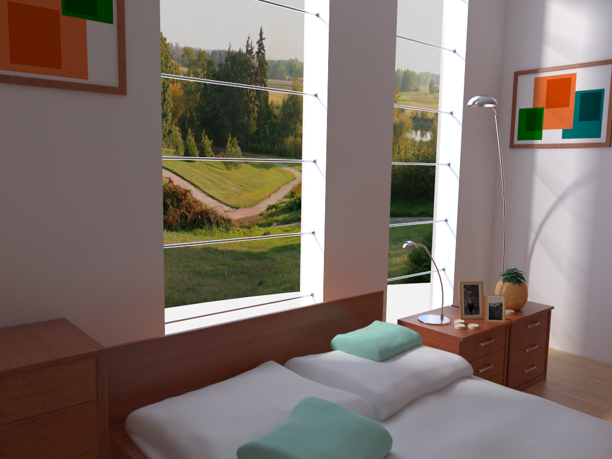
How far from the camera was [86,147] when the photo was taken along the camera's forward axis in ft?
6.32

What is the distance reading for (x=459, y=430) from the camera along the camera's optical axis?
179cm

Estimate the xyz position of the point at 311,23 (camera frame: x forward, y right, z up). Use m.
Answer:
(2.71, 0.03, 1.06)

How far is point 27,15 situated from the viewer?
176 centimetres

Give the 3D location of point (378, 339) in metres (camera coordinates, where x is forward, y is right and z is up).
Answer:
(2.25, 0.31, -0.47)

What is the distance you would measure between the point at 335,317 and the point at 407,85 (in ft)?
11.5

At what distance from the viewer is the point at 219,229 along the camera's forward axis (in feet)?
15.4

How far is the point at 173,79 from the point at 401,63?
7.51ft

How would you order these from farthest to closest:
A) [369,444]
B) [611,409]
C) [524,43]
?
[524,43] → [611,409] → [369,444]

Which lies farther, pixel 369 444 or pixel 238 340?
pixel 238 340

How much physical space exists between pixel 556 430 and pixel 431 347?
634 millimetres

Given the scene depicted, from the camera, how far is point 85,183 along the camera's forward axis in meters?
1.94

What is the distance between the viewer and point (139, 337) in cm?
214

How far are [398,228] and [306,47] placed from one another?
3039 mm

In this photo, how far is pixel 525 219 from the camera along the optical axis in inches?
143

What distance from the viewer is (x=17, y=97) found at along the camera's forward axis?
177cm

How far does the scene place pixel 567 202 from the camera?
3.42 meters

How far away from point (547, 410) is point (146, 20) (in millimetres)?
2095

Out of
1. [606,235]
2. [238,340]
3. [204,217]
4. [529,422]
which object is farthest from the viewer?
[204,217]

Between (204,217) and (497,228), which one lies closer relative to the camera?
(497,228)

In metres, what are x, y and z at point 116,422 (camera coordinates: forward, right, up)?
(1.84, -0.66, -0.67)

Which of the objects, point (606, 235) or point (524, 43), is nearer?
point (606, 235)

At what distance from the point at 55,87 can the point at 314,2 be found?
4.63 feet
